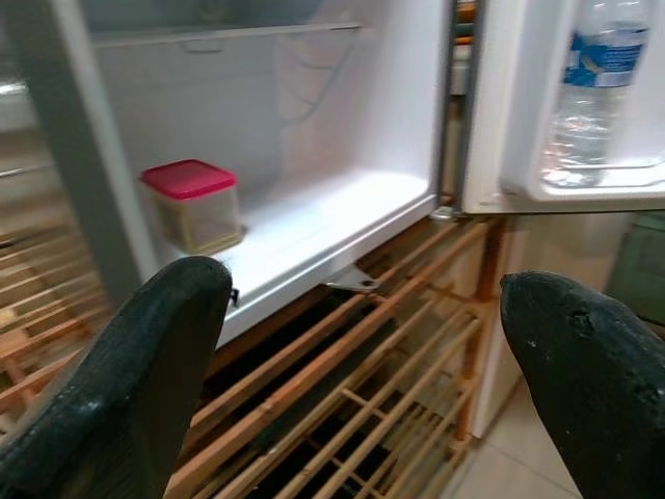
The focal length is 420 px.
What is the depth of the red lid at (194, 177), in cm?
37.5
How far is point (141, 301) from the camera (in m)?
0.070
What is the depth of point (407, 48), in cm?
46.6
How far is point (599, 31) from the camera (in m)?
0.359
